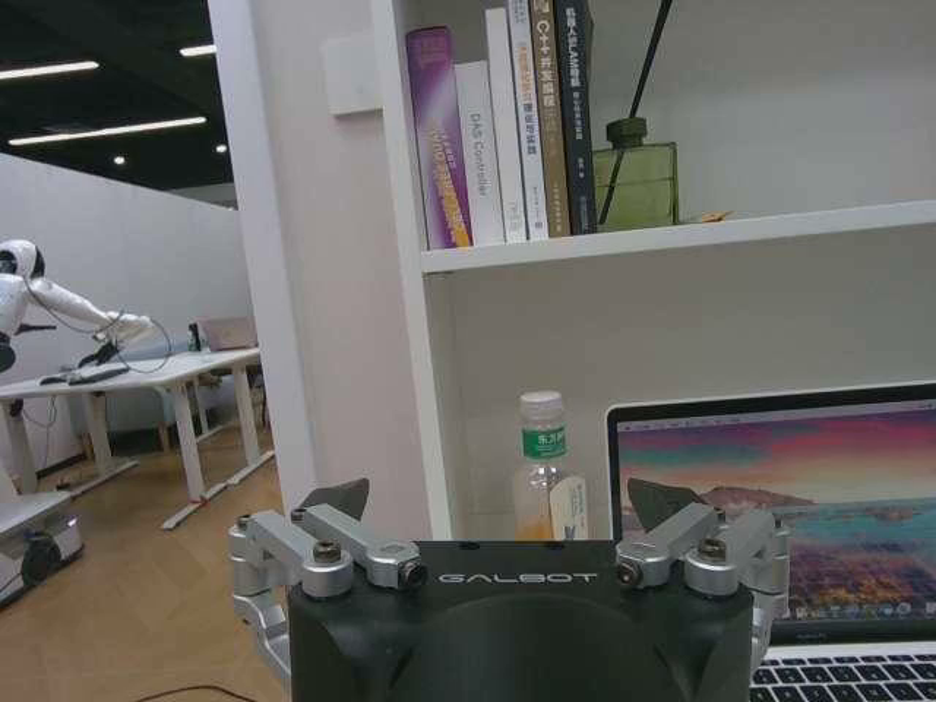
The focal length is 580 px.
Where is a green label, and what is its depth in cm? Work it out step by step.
Pixel: (541, 445)
Edge pixels: (522, 444), (565, 442)
Size in pixels = sqrt((565 - 522)**2 + (444 - 442)**2) = 43 px
Physical size ~ 4.0 cm
Depth = focal length * physical size / size in pixels = 580 * 4.0 / 43 = 54.0 cm
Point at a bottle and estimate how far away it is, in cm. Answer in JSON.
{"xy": [550, 511], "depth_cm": 52.7}
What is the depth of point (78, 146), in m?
5.448
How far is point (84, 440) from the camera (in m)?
4.120
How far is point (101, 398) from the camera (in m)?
3.640
